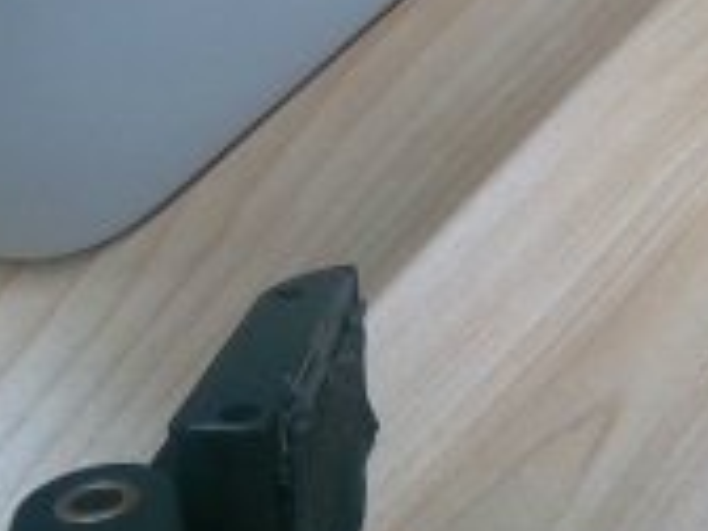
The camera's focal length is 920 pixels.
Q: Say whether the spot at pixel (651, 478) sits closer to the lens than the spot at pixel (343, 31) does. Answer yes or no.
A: yes
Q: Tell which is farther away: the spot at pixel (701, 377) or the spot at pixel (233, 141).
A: the spot at pixel (233, 141)
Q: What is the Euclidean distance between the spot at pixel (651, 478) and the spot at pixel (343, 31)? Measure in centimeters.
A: roughly 11.3cm
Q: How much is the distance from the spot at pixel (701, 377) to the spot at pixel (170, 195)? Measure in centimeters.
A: roughly 11.4cm
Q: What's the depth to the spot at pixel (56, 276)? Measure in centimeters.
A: roughly 19.1cm
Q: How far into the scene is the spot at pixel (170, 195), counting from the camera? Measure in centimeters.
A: roughly 19.7cm
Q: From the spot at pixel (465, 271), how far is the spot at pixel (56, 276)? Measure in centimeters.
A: roughly 8.0cm
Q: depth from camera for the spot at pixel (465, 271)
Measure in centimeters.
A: roughly 18.6cm
